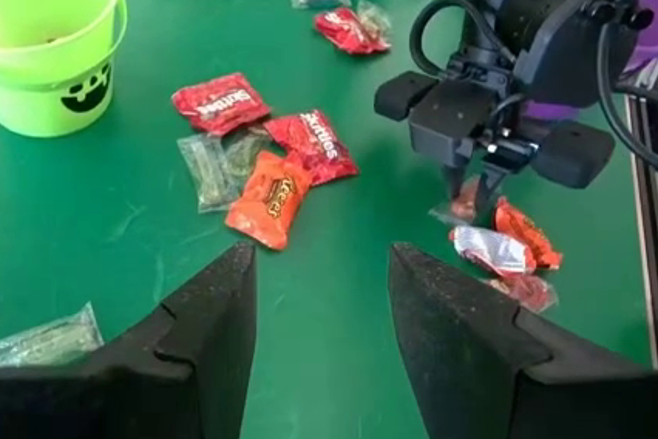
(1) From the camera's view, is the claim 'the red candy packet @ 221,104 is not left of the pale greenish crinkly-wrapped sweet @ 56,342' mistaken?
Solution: No
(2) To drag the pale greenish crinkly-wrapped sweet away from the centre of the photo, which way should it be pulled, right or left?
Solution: Left
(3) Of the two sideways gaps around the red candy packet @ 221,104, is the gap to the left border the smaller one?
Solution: Yes
